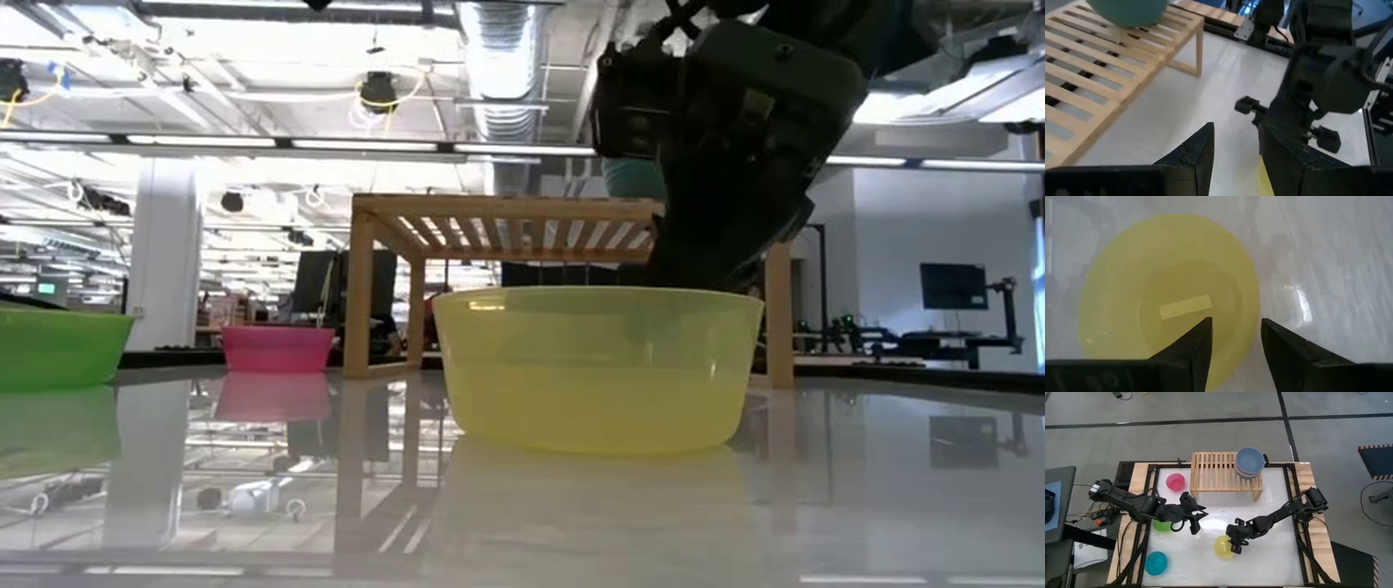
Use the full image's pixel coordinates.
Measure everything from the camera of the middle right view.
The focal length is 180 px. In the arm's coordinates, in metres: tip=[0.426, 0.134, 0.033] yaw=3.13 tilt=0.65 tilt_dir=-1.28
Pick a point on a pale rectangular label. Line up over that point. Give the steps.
Pale rectangular label: at (1186, 306)
Where the gripper would land: (1244, 328)
Offset right in the picture ≈ -0.050 m
Offset up in the picture ≈ 0.019 m
Picture right, in the arm's axes = (cos(yaw), sin(yaw)) = (cos(3.13), sin(3.13)) = (-1.000, 0.012)
Picture up, in the arm's axes = (-sin(yaw), cos(yaw)) = (-0.012, -1.000)
Move = offset right * picture right + offset up * picture up = -0.050 * (-1.000, 0.012) + 0.019 * (-0.012, -1.000) = (0.050, -0.020) m
New position = tip + move = (0.426, 0.134) + (0.050, -0.020) = (0.476, 0.114) m
Distance to move = sqrt(0.050^2 + (-0.020)^2) = 0.054 m
Already lined up (within 0.02 m)? 0.054 >= 0.02, so no
